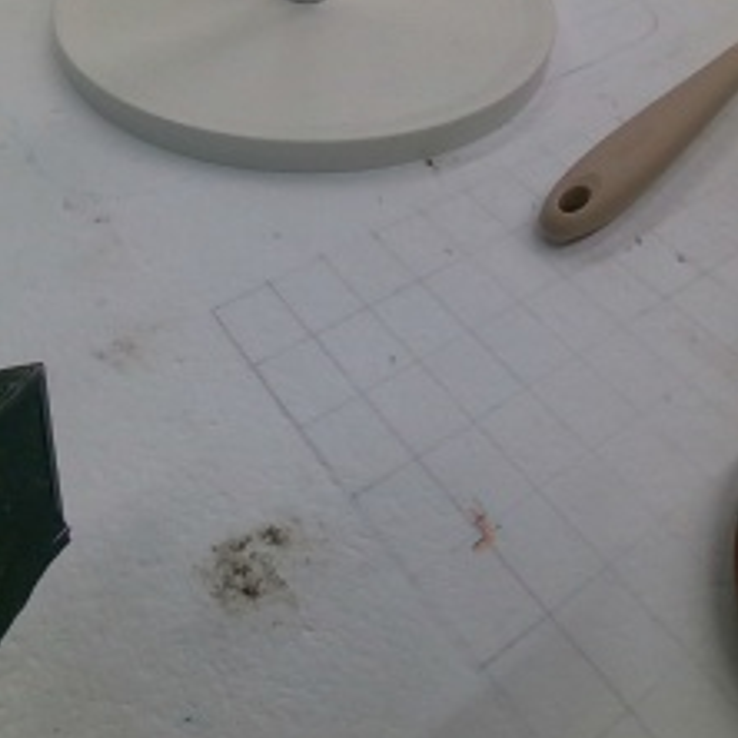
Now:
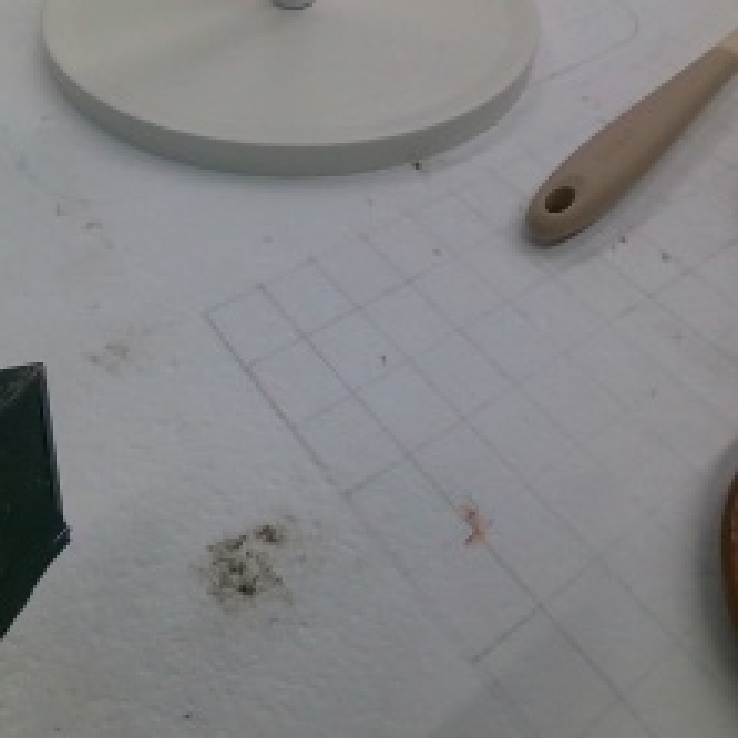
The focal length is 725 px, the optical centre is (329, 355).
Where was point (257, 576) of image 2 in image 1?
[261, 579]
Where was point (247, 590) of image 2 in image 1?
[250, 592]
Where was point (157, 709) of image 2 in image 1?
[158, 712]
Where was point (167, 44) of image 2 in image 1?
[179, 38]
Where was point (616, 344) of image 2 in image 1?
[630, 346]
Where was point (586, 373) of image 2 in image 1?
[599, 377]
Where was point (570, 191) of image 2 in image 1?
[585, 190]
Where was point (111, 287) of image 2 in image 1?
[118, 283]
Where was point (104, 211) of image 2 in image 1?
[113, 205]
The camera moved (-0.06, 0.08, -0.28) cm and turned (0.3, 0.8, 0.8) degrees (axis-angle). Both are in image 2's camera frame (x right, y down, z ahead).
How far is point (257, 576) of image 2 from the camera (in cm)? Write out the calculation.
Match in image 1: (261, 579)
Lens distortion: small
With the camera's turn undone = (261, 579) rotated by (-0.3, -0.8, -0.8) degrees = (254, 584)
Parallax in y = 584 − 576 = 8 px, too small to triangulate
Estimated depth ≈ 16.7 cm
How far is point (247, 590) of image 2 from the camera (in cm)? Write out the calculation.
Match in image 1: (250, 592)
Lens distortion: small
With the camera's turn undone = (250, 592) rotated by (-0.3, -0.8, -0.8) degrees = (243, 598)
Parallax in y = 598 − 590 = 8 px, too small to triangulate
Estimated depth ≈ 16.5 cm
